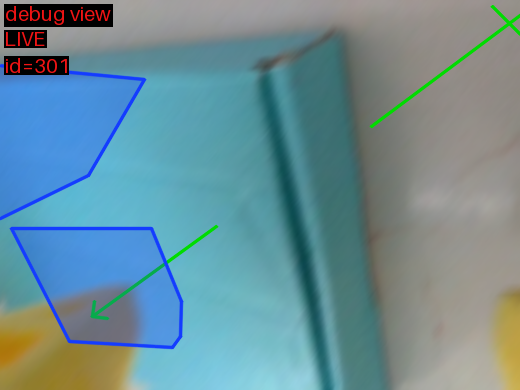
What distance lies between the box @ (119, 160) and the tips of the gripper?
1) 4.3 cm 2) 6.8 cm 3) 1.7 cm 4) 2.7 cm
2
